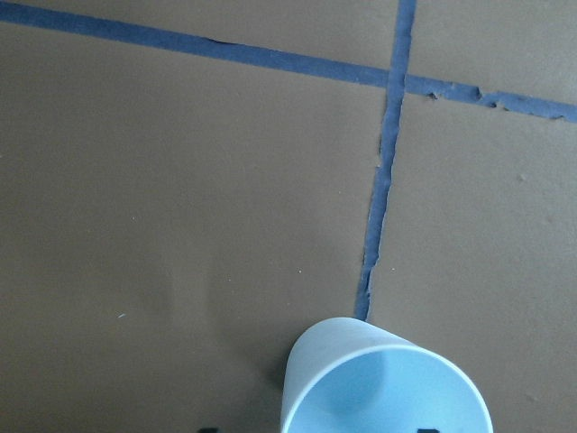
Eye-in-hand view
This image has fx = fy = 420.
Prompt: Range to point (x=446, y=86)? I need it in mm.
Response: 238

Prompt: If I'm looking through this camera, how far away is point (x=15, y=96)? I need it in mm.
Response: 213

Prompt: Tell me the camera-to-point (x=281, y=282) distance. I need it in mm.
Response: 232

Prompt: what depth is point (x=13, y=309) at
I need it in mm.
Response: 219

